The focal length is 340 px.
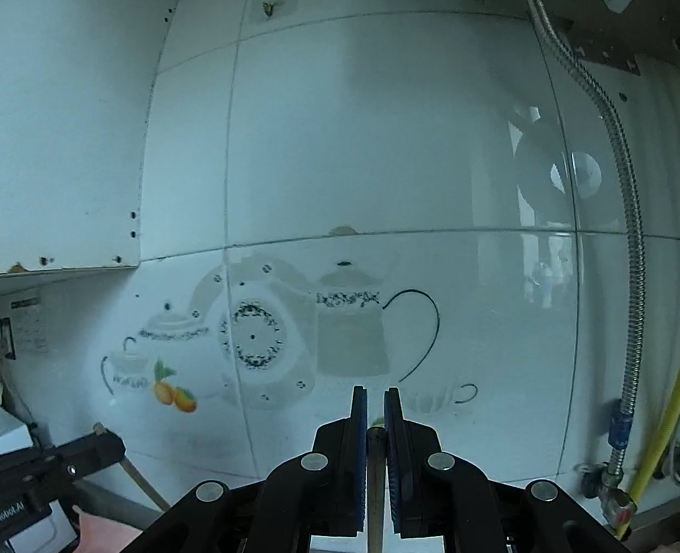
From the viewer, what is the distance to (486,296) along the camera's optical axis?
267 mm

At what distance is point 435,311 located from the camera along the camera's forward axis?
27.6cm

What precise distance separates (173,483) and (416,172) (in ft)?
1.55

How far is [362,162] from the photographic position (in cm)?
28.6

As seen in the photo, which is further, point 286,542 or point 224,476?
point 224,476

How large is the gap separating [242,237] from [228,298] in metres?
0.06

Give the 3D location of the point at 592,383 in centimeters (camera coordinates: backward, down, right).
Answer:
(-24.4, 9.8, 24.3)

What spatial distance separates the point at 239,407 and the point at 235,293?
11.7cm

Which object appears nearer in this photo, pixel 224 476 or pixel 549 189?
pixel 549 189

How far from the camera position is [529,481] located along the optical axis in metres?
0.26

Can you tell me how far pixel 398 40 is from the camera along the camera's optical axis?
0.28 m

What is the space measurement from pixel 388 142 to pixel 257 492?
0.28m

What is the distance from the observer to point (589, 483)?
0.23m

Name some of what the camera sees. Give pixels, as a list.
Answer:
- wall cabinet (38, 134)

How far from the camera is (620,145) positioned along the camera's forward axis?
0.601ft

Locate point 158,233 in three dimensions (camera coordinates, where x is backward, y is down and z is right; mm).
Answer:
(-332, -51, -202)

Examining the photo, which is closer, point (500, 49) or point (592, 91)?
point (592, 91)

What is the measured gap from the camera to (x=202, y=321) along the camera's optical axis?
32.2cm
